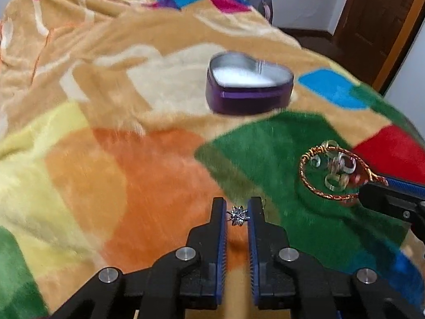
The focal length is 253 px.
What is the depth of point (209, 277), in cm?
7.2
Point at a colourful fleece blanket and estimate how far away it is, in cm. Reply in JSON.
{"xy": [75, 165], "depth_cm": 13.6}
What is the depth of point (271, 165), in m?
0.214
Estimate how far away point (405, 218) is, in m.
0.119
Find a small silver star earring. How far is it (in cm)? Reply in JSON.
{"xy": [238, 216], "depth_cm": 11.6}
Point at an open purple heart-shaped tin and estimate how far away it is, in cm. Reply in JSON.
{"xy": [249, 88], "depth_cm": 24.2}
